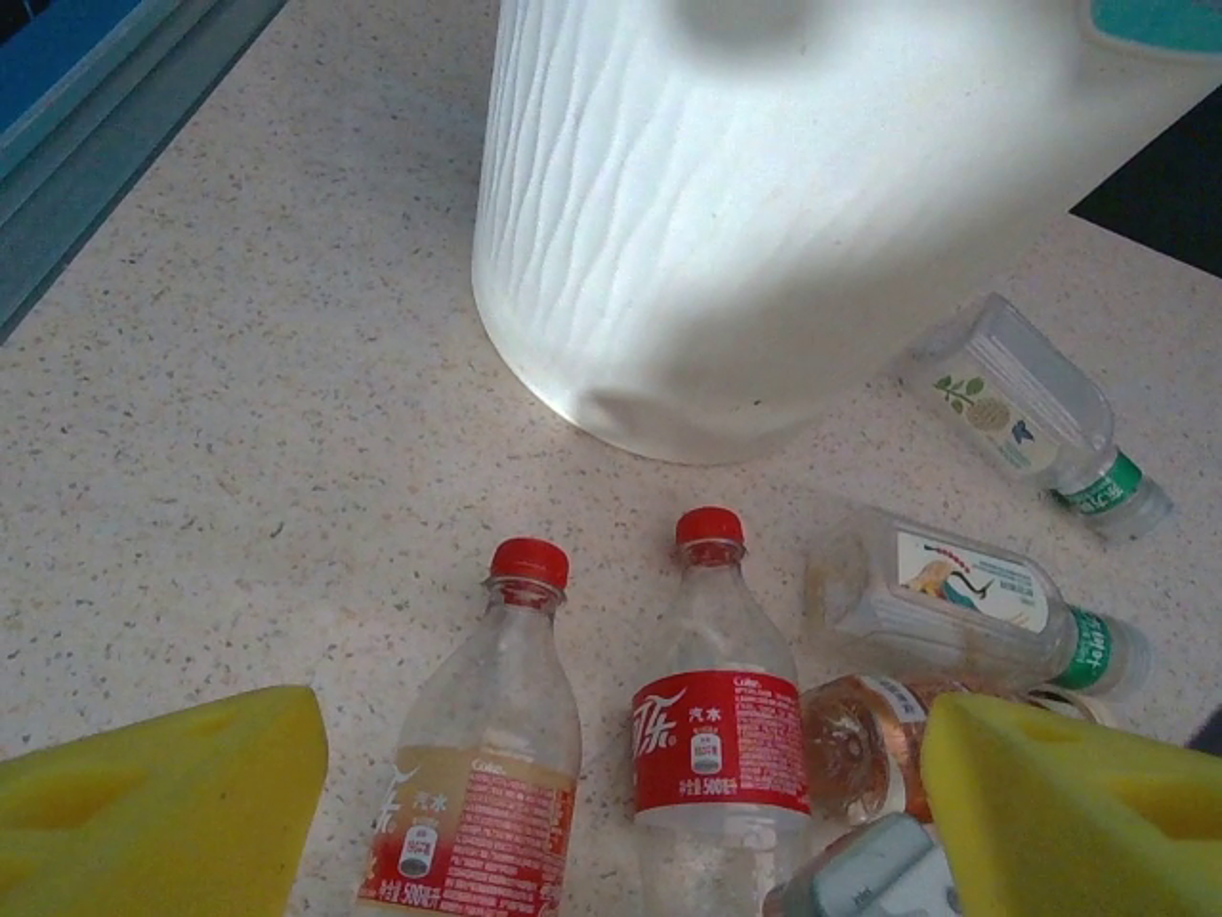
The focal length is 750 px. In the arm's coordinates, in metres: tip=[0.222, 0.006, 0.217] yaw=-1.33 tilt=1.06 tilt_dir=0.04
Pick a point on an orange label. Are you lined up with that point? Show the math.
Orange label: at (472, 822)
Spot straight below the gripper: (453, 832)
Offset right in the image ~ 0.006 m
Offset up in the image ~ 0.003 m
Image right, in the arm's axes = (cos(yaw), sin(yaw)) = (cos(-1.33), sin(-1.33)) = (0.238, -0.971)
Image up, in the arm's axes = (-sin(yaw), cos(yaw)) = (0.971, 0.238)
Move = offset right * image right + offset up * image up = 0.006 * (0.238, -0.971) + 0.003 * (0.971, 0.238) = (0.004, -0.005) m
Target = tip + move = (0.222, 0.006) + (0.004, -0.005) = (0.226, 0.001) m
Length of the move = sqrt(0.004**2 + (-0.005)**2) = 0.006 m
Lined up (within 0.02 m)? 0.006 < 0.02, so yes
